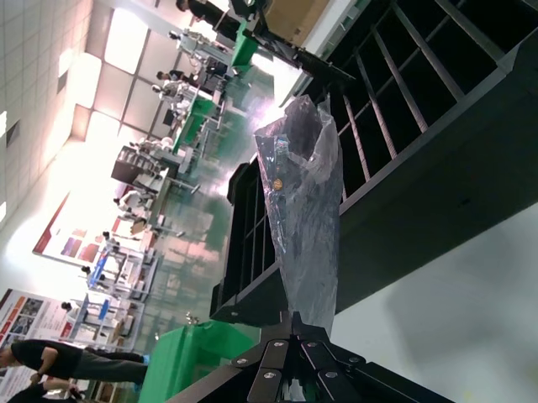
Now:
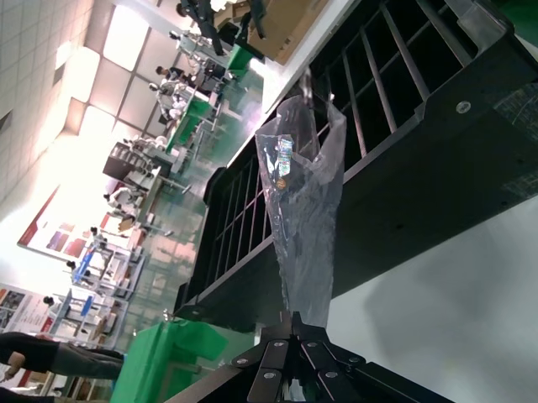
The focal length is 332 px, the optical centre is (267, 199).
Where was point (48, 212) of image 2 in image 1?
[60, 219]
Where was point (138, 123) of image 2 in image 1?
[143, 126]
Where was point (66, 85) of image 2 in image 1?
[70, 92]
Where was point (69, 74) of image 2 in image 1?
[72, 81]
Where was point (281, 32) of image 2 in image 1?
[289, 22]
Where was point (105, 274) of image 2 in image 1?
[120, 278]
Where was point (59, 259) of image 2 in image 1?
[74, 265]
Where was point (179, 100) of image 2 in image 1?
[183, 100]
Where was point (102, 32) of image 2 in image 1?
[103, 37]
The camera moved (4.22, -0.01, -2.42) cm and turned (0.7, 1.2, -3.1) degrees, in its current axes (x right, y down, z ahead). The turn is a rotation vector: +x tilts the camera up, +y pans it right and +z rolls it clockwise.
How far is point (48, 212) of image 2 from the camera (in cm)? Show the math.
Same point in image 1: (60, 219)
Lens distortion: small
Without the rotation = (60, 219) rotated by (-0.7, -1.2, 3.1) degrees = (49, 212)
Parallax in x = 49 - 48 = 1 px, too small to triangulate
Estimated depth: about 702.1 cm
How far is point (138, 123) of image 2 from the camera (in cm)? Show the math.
Same point in image 1: (143, 126)
Lens distortion: small
Without the rotation = (143, 126) rotated by (-0.7, -1.2, 3.1) degrees = (139, 123)
Parallax in x = 139 - 138 = 1 px, too small to triangulate
Estimated depth: about 774.6 cm
